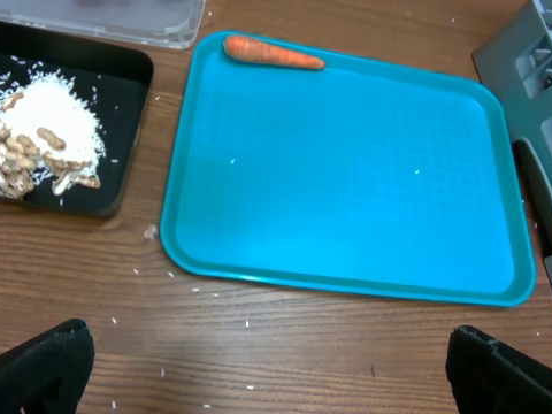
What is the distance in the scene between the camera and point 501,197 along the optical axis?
0.465 meters

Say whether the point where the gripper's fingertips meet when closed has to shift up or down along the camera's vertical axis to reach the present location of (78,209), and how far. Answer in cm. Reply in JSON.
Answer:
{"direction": "up", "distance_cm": 3.1}

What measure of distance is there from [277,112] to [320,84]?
7.4 cm

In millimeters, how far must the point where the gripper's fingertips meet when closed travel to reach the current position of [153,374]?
275

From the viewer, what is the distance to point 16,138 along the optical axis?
1.176 feet

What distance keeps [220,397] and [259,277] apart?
0.361 feet

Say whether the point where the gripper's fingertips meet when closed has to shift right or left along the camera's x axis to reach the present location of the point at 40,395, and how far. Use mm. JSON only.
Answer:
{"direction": "left", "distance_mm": 47}

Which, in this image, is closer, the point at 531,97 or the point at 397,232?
the point at 397,232

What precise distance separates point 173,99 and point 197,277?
20.7 cm

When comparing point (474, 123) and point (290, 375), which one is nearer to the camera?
point (290, 375)

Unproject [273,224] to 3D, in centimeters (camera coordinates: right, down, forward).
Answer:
(-0.3, 1.9, 39.3)

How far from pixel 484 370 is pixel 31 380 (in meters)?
0.093

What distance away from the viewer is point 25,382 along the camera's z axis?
0.070 meters

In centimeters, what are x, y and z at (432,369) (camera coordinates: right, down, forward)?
(15.7, 16.3, 37.4)

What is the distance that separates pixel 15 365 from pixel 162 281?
0.966ft

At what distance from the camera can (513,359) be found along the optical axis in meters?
0.074

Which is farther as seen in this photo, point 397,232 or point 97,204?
point 397,232

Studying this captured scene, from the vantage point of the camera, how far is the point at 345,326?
0.372 meters

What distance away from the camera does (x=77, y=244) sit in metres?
0.349

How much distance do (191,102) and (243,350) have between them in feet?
0.880

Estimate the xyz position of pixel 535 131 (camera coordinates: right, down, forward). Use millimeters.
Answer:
(322, -94, 464)

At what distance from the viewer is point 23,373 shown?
69 mm

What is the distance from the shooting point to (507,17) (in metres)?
0.606

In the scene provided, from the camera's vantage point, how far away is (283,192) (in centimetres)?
40.8

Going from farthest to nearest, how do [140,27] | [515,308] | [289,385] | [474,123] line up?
[474,123] > [140,27] > [515,308] > [289,385]

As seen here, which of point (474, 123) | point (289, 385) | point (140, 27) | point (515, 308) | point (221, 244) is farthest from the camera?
point (474, 123)

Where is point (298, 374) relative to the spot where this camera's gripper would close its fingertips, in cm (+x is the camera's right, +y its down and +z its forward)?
(2.3, 12.2, 25.2)
